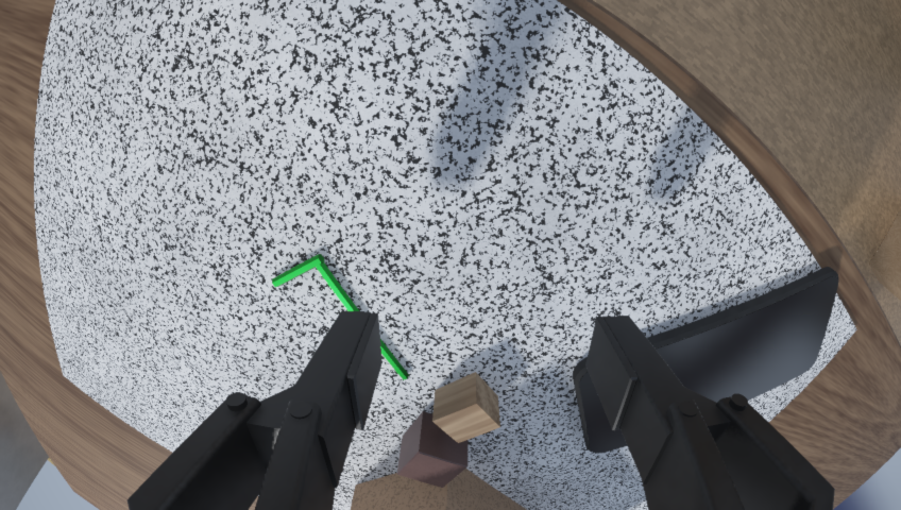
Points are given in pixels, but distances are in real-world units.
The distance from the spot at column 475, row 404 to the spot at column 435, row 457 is 4 cm.
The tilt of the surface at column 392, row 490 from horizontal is 90°.
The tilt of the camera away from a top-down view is 28°.
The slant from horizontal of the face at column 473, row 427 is 0°.
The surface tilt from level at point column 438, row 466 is 0°.
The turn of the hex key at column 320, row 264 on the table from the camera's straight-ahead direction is 31°.
